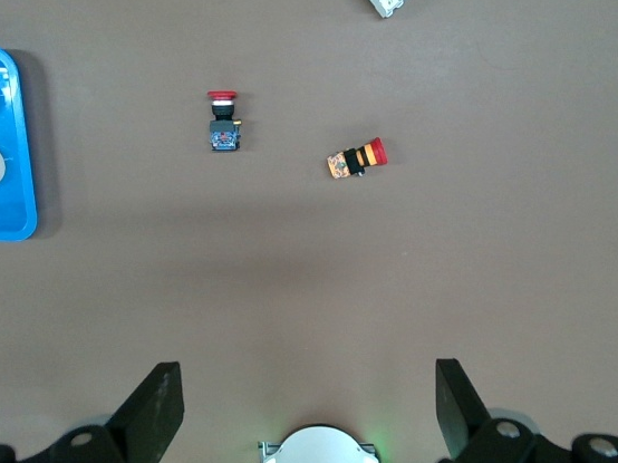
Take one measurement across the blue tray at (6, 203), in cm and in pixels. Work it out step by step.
Real size ≈ 25.3 cm
Edge pixels: (7, 54), (7, 240)
Size in the image = 240 − 54 = 186 px
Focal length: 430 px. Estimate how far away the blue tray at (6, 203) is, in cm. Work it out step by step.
Distance from the camera = focal length × real size / size in the image = 430 × 25.3 / 186 = 58.5 cm
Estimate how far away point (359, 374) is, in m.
0.670
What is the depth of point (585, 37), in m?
0.565
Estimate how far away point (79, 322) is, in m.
0.661
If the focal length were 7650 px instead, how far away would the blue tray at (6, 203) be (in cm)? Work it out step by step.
Distance from the camera = focal length × real size / size in the image = 7650 × 25.3 / 186 = 1040.6 cm
